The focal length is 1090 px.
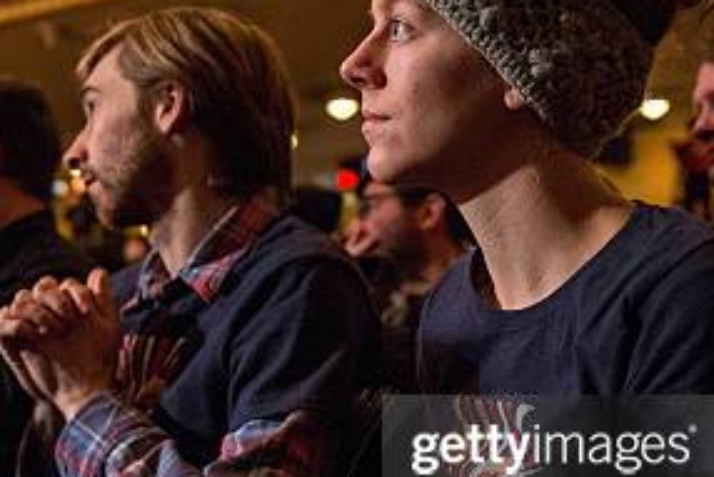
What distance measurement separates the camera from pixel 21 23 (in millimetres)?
9916

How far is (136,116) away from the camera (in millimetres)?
1771

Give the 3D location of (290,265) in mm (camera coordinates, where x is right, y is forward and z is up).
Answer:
(-90, 1471, -37)

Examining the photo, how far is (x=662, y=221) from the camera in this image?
1.14 meters

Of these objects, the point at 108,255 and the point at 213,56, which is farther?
the point at 108,255

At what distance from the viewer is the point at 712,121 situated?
2.88 m

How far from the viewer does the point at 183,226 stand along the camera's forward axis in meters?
1.75

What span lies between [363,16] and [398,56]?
26.4ft

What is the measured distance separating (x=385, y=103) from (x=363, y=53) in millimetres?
73

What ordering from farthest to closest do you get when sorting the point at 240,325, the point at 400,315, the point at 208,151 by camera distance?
the point at 400,315 → the point at 208,151 → the point at 240,325

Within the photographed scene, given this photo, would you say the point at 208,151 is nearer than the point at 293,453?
No

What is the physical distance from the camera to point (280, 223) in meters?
1.67

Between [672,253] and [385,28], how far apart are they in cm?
47

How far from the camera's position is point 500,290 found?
50.5 inches

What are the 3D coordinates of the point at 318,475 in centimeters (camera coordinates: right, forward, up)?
(-5, 134, -29)

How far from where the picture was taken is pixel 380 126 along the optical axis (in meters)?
1.30

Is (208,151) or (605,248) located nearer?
(605,248)

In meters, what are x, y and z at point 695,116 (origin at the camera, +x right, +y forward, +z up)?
(0.86, 2.92, 0.31)

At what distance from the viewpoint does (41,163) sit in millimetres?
2581

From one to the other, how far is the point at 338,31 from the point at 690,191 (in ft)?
18.7

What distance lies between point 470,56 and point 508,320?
306mm

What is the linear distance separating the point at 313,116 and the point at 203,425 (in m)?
11.3

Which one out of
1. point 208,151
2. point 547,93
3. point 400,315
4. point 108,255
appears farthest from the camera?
point 108,255
